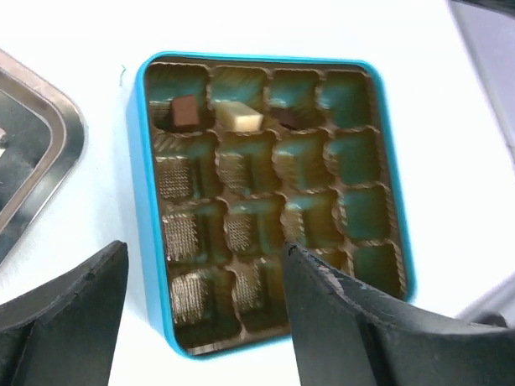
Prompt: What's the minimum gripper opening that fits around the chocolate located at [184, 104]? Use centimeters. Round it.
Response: I'd say 2 cm.

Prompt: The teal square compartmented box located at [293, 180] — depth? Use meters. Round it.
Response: The depth is 0.26 m.

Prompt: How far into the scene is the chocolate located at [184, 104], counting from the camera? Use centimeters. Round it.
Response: Depth: 24 cm.

